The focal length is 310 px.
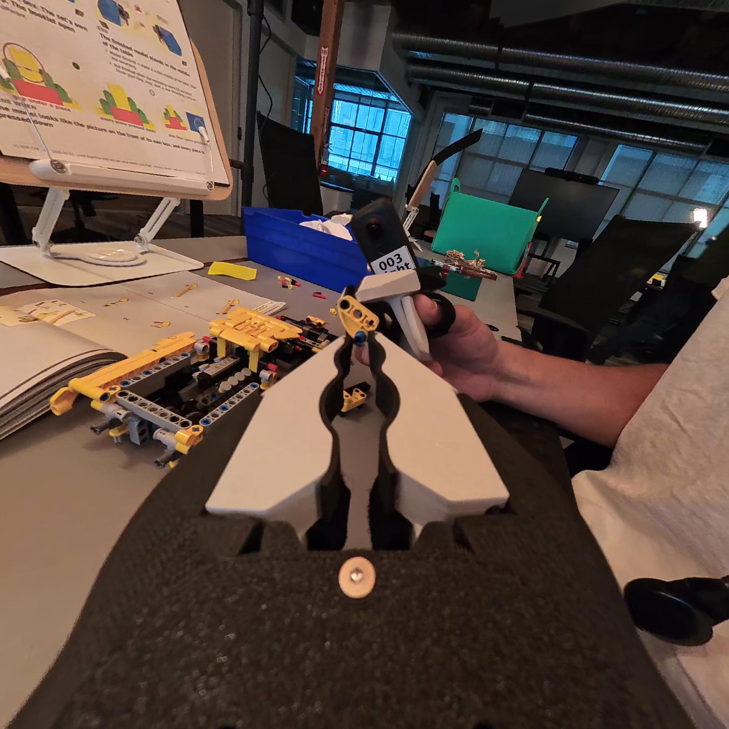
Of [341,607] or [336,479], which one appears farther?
[336,479]

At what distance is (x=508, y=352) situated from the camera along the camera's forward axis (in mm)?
298

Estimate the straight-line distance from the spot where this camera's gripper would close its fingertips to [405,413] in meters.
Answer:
0.071

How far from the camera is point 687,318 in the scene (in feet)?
9.133

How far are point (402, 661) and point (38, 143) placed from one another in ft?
1.668

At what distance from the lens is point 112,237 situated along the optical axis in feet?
7.746

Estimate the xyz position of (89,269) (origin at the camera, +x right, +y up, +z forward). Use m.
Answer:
(-0.388, 0.134, 0.431)

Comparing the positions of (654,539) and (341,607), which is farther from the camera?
(654,539)

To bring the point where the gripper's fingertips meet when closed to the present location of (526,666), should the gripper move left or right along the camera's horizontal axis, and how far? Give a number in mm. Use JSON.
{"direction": "right", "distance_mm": 22}

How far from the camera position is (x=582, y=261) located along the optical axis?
49.96 inches

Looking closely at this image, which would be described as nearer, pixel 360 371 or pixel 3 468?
pixel 3 468

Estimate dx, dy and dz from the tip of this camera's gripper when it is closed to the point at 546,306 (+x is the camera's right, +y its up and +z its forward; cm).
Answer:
(79.1, 23.7, 117.6)

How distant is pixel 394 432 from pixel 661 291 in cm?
426.4

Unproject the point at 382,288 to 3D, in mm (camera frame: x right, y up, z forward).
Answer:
(10, 44, 178)

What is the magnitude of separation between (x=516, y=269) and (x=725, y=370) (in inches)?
50.88

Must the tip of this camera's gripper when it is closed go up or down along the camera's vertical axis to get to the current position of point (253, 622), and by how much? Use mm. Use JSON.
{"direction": "down", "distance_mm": 52}

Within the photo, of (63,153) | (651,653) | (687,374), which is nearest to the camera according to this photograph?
(651,653)

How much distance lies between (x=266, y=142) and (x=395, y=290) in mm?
1436

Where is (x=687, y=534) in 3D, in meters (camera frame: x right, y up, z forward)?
(0.208, -0.110, 0.197)

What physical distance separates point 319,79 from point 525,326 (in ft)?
12.881

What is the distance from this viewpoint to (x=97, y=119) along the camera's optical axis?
1.173ft

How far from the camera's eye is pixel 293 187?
144.2 centimetres

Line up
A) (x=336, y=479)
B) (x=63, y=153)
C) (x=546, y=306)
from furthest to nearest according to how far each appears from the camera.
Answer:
(x=546, y=306) → (x=63, y=153) → (x=336, y=479)

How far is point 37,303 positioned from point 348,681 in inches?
17.34

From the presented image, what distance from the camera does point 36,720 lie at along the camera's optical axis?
40mm

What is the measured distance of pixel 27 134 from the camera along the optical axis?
30.6 centimetres

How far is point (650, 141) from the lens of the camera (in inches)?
195.33
